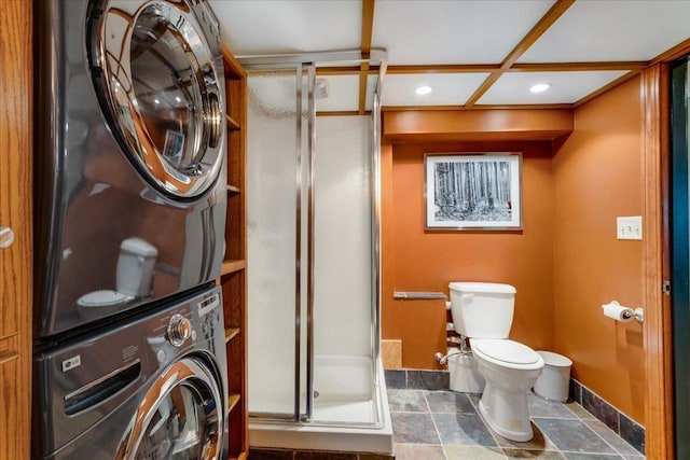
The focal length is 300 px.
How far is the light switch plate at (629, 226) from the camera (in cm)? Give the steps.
Edges: (616, 228), (642, 228)
Physical size ~ 16.0 cm
Apparent size = 642 - 616 = 26 px
Distance from the camera = focal length * physical size / apparent size = 300 * 16.0 / 26 = 184.6 cm
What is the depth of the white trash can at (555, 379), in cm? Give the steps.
Edges: (555, 353), (550, 400)
Physical size ~ 36.0 cm
Apparent size = sqrt((555 - 550)**2 + (400 - 353)**2) = 47 px
Distance from the camera = focal length * physical size / apparent size = 300 * 36.0 / 47 = 229.8 cm
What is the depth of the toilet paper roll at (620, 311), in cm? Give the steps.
Edges: (602, 304), (633, 319)
Physical size ~ 20.6 cm
Apparent size = sqrt((633 - 602)**2 + (319 - 304)**2) = 34 px
Distance from the camera = focal length * physical size / apparent size = 300 * 20.6 / 34 = 181.8 cm
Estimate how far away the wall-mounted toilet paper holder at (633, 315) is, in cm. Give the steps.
Edges: (621, 315), (644, 315)
Physical size ~ 13.3 cm
Apparent size = 644 - 621 = 23 px
Distance from the camera = focal length * physical size / apparent size = 300 * 13.3 / 23 = 173.5 cm
